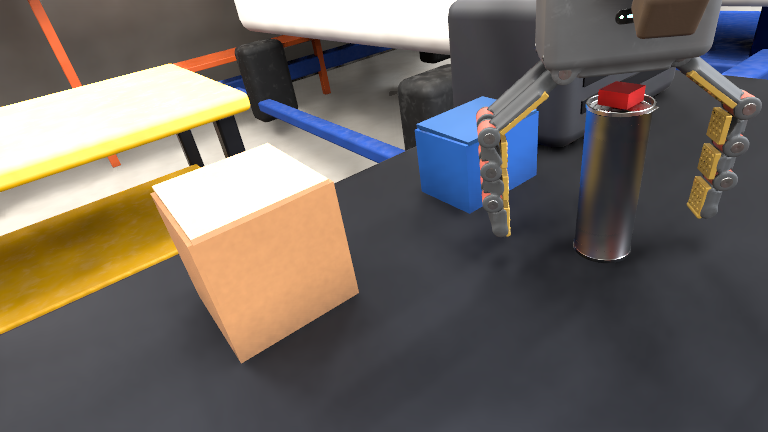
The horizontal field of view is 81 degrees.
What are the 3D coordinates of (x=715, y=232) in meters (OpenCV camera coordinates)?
(0.262, 0.013, 0.355)

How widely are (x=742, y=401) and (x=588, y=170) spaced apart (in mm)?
159

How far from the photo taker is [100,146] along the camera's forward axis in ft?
3.834

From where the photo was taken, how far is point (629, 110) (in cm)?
28.9

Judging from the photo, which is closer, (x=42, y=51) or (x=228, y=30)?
(x=42, y=51)

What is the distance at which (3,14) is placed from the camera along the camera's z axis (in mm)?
3301

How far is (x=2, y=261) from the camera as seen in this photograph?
158.7 centimetres

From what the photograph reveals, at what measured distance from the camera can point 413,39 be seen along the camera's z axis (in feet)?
6.152

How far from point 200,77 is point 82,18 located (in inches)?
111.50

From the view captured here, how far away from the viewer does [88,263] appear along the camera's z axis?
149.0 cm

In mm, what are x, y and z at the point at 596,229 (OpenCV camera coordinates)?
(157, 10, 333)

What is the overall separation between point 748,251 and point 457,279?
0.702 feet

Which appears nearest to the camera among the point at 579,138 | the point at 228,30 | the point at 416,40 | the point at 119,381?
the point at 119,381

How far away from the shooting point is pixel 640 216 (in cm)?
38.7

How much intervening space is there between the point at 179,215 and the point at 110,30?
431.6 cm

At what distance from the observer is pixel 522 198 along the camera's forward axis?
440mm

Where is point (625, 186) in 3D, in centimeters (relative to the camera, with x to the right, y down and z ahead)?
(16.6, -2.0, 30.9)

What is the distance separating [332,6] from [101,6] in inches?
99.64

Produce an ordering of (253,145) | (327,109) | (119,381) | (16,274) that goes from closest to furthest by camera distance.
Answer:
(119,381)
(16,274)
(253,145)
(327,109)

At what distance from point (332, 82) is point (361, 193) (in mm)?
4370

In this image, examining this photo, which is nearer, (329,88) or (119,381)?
(119,381)

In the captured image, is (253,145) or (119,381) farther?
(253,145)

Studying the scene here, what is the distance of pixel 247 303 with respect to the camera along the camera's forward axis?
297mm
